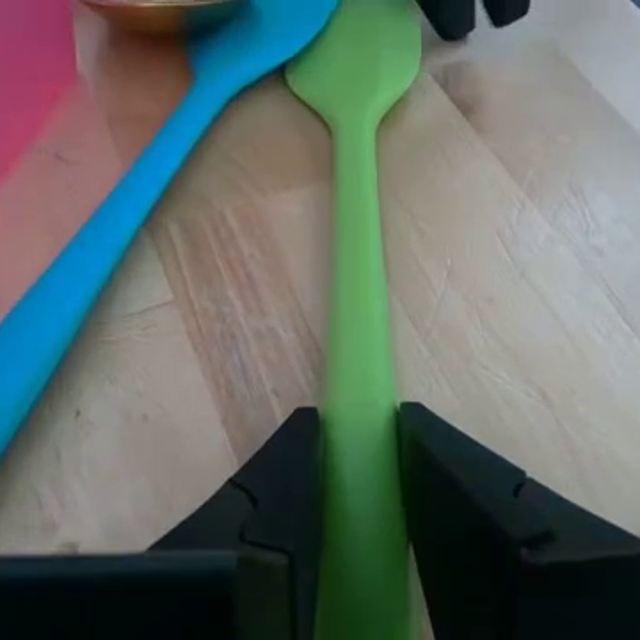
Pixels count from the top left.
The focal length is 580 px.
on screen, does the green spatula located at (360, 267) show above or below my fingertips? above
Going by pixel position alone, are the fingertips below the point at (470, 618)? no
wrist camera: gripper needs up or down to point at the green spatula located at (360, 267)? up
